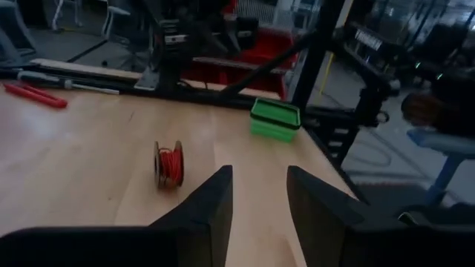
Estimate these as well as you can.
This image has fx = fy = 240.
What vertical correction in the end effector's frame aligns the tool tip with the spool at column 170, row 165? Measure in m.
down: 0.094 m

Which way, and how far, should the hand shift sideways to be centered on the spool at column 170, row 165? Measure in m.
left: 0.104 m

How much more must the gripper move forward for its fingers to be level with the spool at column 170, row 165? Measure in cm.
19.7 cm

